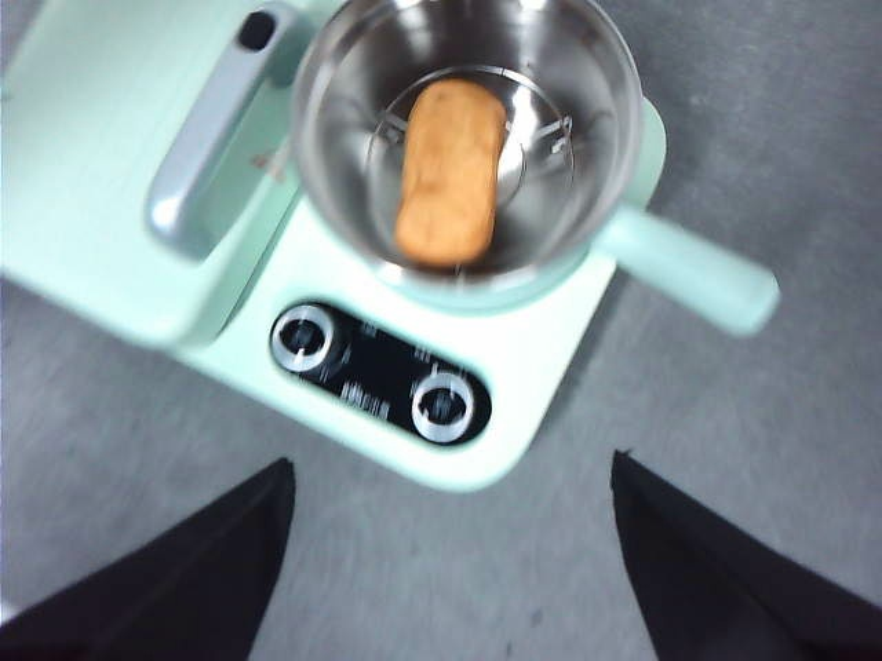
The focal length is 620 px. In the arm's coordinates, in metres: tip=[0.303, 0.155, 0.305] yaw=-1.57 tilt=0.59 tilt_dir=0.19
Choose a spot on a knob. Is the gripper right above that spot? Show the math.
Knob: at (443, 405)
Spot straight below the gripper: (501, 468)
Error right in the image ~ -0.030 m
Error up in the image ~ 0.032 m
Image right, in the arm's axes = (cos(yaw), sin(yaw)) = (cos(-1.57), sin(-1.57)) = (0.001, -1.000)
Image up, in the arm's axes = (-sin(yaw), cos(yaw)) = (1.000, 0.001)
Move = error right * image right + error up * image up = -0.030 * (0.001, -1.000) + 0.032 * (1.000, 0.001) = (0.032, 0.030) m
Target = tip + move = (0.303, 0.155) + (0.032, 0.030) = (0.335, 0.185) m
Distance to move = sqrt(0.032**2 + 0.030**2) = 0.044 m
Lined up (within 0.02 m)? 0.044 >= 0.02, so no
